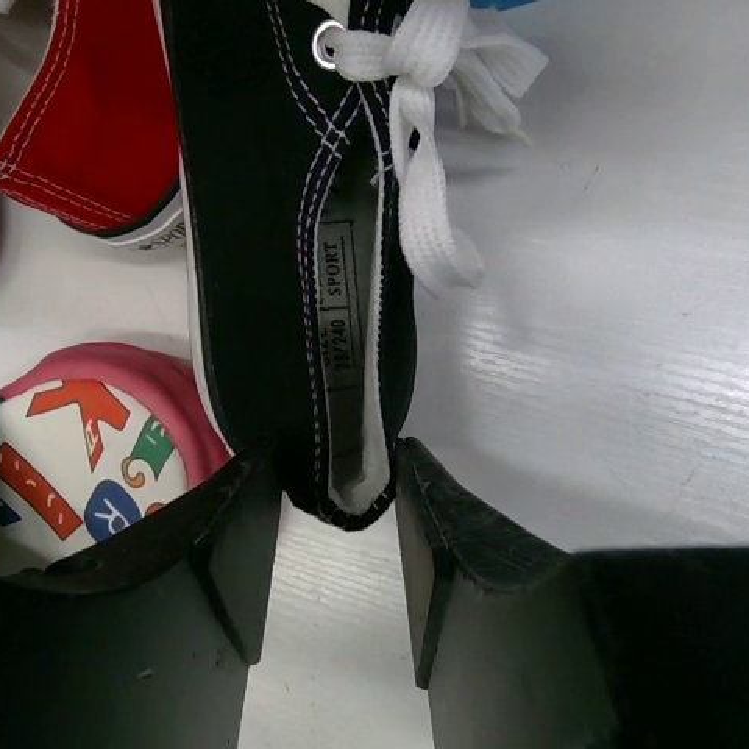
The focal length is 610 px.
<question>Once the image is turned upside down by a half-turn rotation, is the red shoe at <67, 124> on the right or left of the black shoe at <300, 273>?</question>
<answer>right</answer>
<question>Taking x as the pixel column, increasing rightward, which object would argmin over x return: the black shoe at <300, 273> or the red shoe at <67, 124>?</question>
<answer>the red shoe</answer>
<question>Sorting by position in the frame with the highest in the image listed first, which of the red shoe at <67, 124> or the black shoe at <300, 273> comes first?</question>
<answer>the red shoe</answer>
